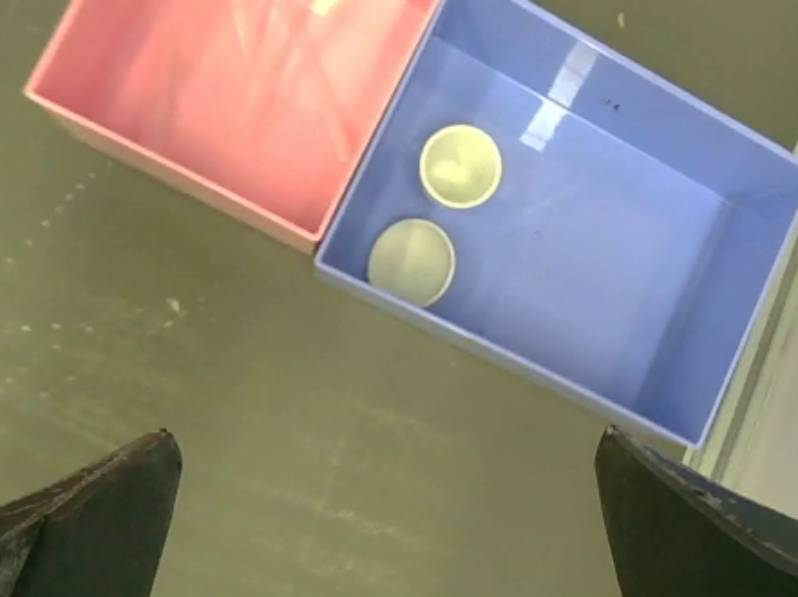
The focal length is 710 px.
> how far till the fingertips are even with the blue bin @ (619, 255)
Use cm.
Roughly 24.9 cm.
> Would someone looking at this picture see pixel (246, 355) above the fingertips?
Yep.
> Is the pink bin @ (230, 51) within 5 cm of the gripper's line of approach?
Nope.
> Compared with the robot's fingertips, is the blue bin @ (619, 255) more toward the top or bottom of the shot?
Top.
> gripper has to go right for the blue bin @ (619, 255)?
Yep.
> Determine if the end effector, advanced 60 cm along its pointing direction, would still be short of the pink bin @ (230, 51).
Nope.
